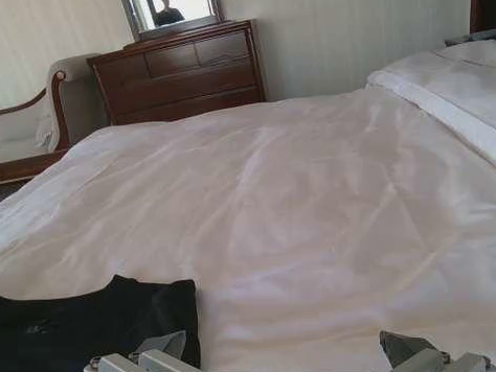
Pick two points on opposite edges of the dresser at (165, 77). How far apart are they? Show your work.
True span: about 113.5 cm
Edge pixels: (102, 91), (257, 58)
Apparent span = sqrt((257 - 102)^2 + (91 - 58)^2) = 158 px
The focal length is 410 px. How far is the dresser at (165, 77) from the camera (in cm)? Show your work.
Depth = focal length * true span / apparent span = 410 * 113.5 / 158 = 294.5 cm
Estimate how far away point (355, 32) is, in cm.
306.8
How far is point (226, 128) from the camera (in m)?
1.166
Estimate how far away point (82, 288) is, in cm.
55.4
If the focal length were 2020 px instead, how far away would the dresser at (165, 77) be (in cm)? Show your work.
Depth = focal length * true span / apparent span = 2020 * 113.5 / 158 = 1451.1 cm
